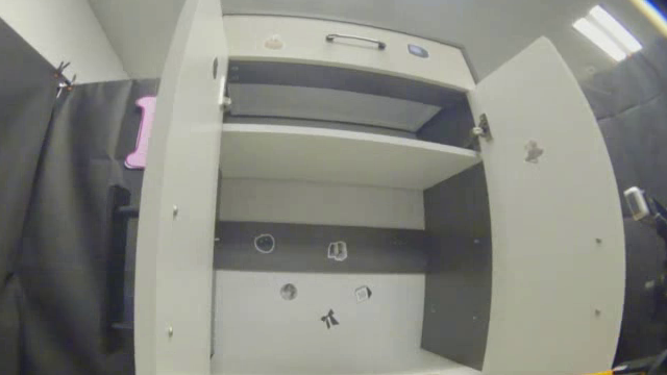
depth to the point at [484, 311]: 21.0 inches
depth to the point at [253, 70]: 24.7 inches
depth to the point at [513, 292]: 18.7 inches
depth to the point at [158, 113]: 8.3 inches
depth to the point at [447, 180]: 29.3 inches
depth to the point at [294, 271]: 27.2 inches
